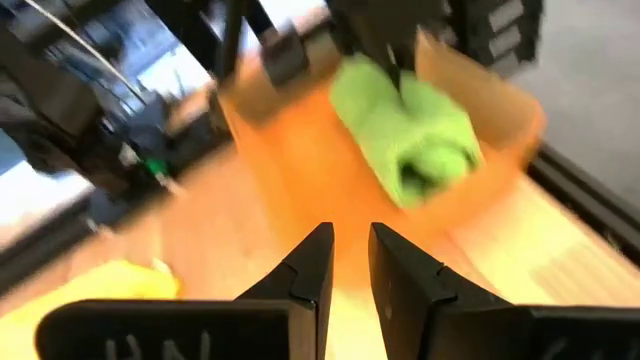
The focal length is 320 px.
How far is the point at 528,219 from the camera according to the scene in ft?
0.76

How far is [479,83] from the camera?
0.25 m

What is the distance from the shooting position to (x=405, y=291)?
7.1cm

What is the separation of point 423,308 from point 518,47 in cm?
50.4

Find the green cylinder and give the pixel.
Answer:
[405, 126]

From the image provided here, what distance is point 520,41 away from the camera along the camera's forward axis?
439mm

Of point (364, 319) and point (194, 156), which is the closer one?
point (364, 319)

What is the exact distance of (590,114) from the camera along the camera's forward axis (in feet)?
3.10

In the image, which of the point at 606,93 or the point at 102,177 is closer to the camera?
the point at 102,177

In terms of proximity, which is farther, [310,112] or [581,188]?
[310,112]

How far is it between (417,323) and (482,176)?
0.17 m

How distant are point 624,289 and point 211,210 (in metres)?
0.35

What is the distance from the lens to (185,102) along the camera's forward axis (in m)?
0.48

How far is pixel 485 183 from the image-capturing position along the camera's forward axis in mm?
217

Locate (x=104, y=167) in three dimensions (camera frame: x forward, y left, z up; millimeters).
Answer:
(368, 251, 18)

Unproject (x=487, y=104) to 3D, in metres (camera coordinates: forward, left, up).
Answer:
(0.252, -0.129, 0.062)

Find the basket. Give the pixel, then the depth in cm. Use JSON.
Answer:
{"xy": [500, 110], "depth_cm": 24.1}

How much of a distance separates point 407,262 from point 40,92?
387 mm

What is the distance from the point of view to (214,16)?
655 mm
